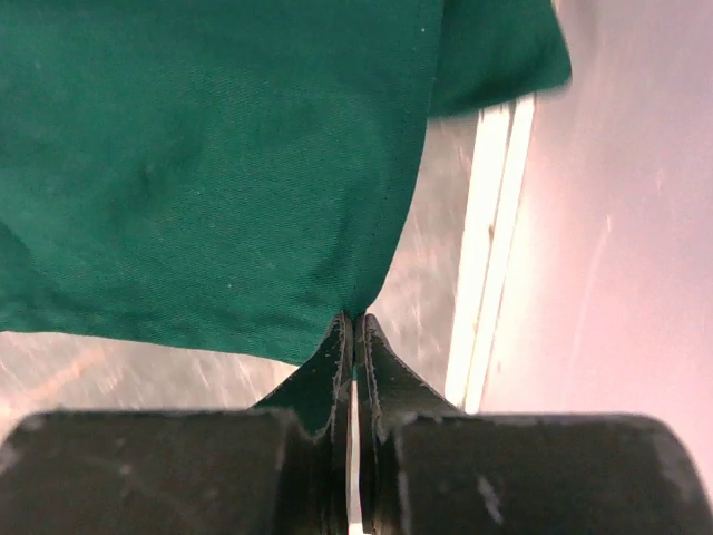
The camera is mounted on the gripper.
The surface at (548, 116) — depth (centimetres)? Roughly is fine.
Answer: Close to 22 cm.
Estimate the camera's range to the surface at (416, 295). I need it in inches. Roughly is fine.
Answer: 10 in.
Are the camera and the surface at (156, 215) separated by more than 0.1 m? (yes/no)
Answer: yes
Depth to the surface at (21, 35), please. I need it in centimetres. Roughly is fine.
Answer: The depth is 18 cm.
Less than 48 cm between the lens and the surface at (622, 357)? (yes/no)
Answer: yes
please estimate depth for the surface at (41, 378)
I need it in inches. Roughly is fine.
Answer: Estimated at 10 in.
